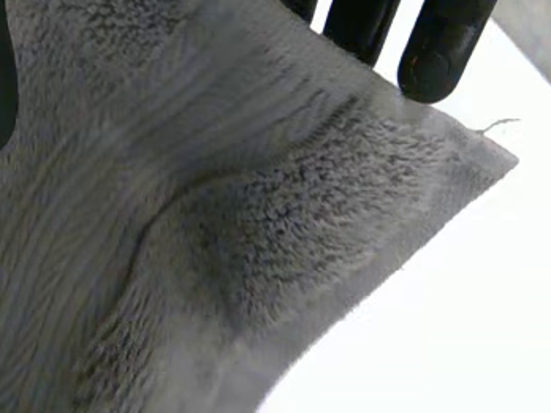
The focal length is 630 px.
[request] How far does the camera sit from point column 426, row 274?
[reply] approximately 32.9 cm
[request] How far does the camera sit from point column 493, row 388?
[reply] approximately 31.7 cm
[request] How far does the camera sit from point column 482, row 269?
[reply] approximately 36.3 cm
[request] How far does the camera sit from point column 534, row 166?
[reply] approximately 49.3 cm
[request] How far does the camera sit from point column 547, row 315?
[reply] approximately 38.3 cm
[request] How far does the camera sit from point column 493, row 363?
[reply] approximately 32.7 cm
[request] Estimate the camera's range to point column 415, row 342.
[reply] approximately 30.0 cm
